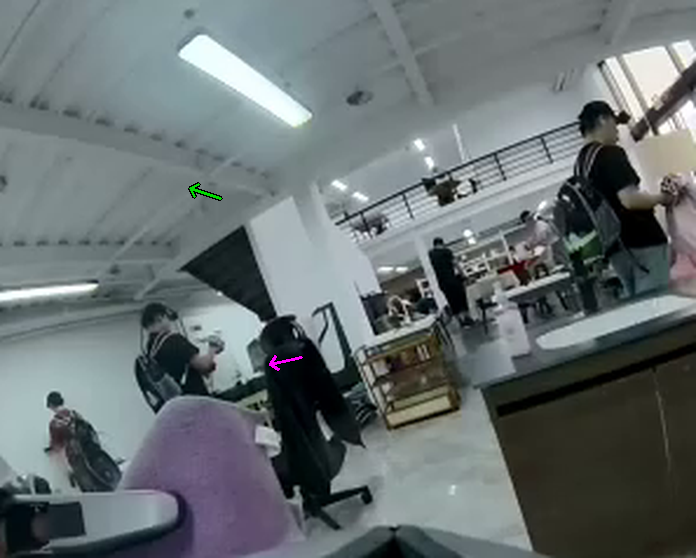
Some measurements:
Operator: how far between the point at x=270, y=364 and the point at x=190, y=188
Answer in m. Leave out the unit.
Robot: 2.55
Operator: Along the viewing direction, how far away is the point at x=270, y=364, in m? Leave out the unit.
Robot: 1.51
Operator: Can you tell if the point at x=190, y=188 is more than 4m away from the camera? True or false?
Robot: false
